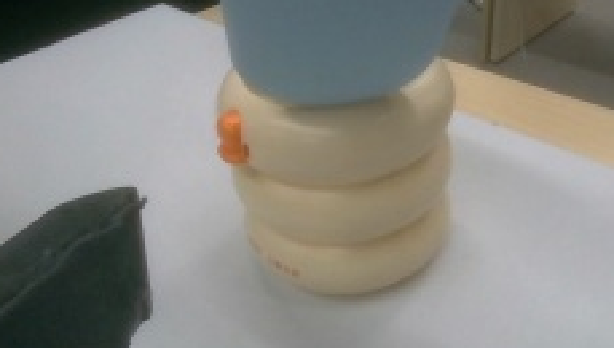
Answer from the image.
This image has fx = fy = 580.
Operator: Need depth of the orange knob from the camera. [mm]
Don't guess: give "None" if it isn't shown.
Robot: 236 mm.
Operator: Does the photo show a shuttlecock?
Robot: Nope.
